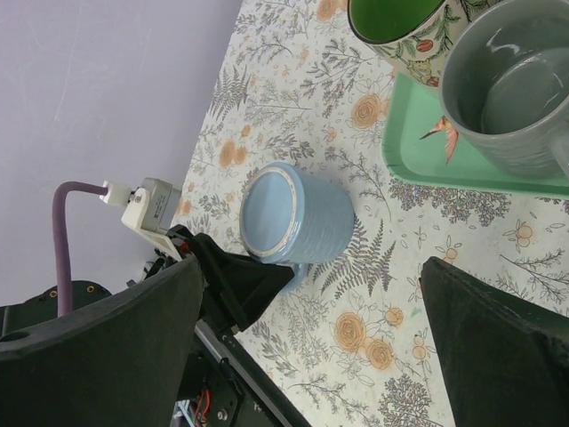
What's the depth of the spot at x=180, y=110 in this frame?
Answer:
74.4 centimeters
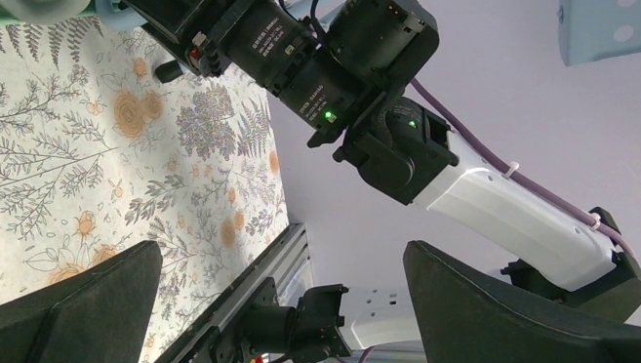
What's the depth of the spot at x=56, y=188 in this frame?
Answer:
30.4 centimeters
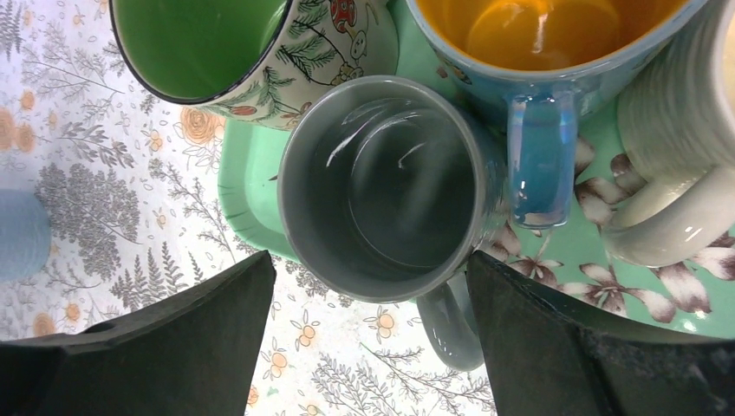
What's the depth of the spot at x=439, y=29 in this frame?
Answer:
12.1 centimeters
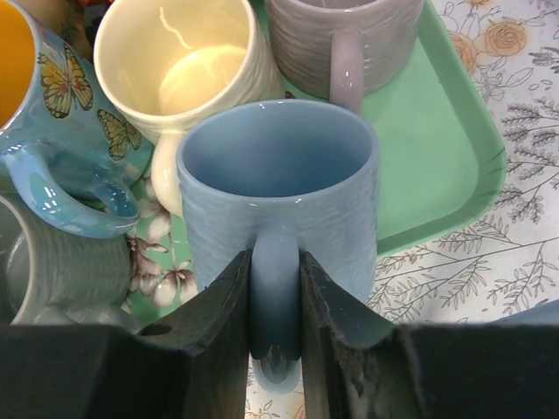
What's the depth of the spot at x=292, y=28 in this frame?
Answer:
20.4 centimeters
